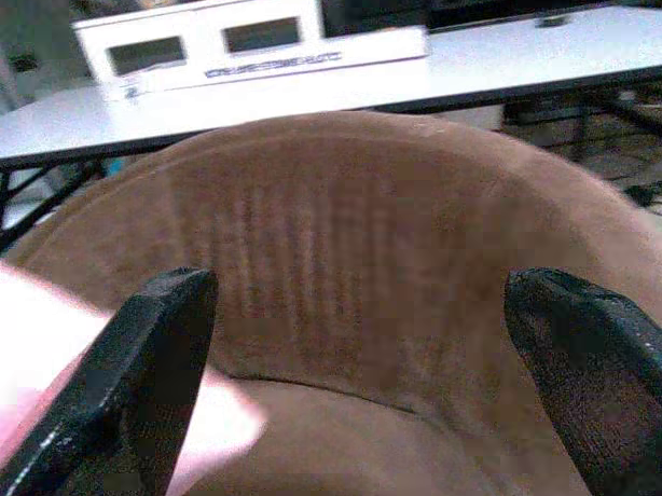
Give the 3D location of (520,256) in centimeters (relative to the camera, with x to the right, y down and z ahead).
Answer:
(18.7, 0.8, 43.6)

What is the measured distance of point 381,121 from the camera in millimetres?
601

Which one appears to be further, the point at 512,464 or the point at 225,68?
the point at 225,68

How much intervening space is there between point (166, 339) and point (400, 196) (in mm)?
486

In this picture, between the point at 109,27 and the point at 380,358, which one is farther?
the point at 109,27

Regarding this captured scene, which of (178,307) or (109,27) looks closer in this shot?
(178,307)

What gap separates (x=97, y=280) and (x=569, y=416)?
630mm

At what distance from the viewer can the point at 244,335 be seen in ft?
2.133

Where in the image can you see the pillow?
(25,356)

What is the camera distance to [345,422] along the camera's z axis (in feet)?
1.974

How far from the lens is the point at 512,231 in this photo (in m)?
0.451

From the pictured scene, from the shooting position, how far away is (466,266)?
48.3cm

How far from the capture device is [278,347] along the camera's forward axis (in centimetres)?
64.3

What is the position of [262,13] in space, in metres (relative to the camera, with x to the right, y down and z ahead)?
(-0.196, -0.668, 1.236)

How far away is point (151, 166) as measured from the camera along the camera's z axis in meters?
0.650

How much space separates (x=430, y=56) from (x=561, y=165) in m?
0.592

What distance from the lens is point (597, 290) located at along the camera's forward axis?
0.081 meters

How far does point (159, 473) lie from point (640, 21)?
1.283 metres
